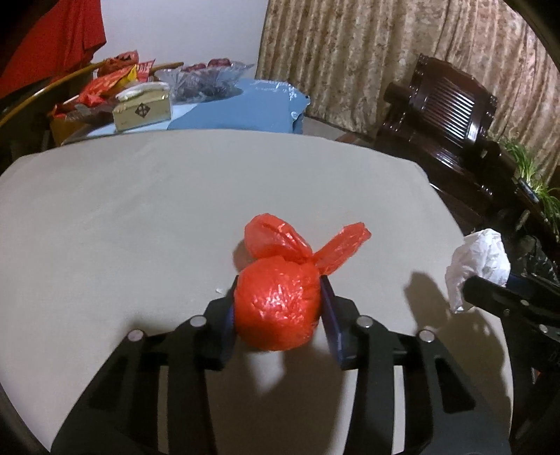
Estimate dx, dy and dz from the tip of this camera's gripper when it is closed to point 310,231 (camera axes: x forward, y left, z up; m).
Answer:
(0.054, -0.024, 0.033)

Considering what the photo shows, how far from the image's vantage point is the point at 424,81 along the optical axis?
3.388ft

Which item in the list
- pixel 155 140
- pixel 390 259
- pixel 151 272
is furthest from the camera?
pixel 155 140

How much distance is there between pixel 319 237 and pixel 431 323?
0.125 meters

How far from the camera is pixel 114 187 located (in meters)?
0.194

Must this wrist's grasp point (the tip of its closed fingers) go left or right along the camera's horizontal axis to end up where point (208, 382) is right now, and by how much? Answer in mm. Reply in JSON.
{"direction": "left", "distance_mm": 43}

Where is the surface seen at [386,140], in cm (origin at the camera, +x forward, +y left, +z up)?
(99.5, -55.8, 48.0)

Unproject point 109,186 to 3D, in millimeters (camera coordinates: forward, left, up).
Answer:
(195, 211, 53)

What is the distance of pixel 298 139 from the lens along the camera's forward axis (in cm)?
30.9

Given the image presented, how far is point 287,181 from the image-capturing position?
0.758 feet

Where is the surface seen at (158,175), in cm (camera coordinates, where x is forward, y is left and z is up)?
(21.4, 14.3, 6.3)

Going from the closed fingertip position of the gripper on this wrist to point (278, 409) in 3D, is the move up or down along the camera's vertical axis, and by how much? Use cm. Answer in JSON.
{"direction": "down", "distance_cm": 6.7}

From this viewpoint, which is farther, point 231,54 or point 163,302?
point 231,54

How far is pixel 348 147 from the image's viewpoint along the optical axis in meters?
0.318

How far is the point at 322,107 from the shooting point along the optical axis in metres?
1.839

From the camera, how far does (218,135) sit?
29.3cm

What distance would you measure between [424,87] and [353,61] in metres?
0.705

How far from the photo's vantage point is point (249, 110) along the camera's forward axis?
399mm

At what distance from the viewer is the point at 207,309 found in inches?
3.44

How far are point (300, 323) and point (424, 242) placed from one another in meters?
0.184

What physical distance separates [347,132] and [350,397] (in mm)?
2055

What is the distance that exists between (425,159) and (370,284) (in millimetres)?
1093

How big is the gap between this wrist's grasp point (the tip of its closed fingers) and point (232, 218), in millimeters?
82

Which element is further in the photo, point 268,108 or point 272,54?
point 272,54

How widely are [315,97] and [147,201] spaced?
210.8cm

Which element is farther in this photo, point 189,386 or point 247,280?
point 247,280

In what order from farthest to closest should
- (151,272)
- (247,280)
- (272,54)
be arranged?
(272,54) → (151,272) → (247,280)
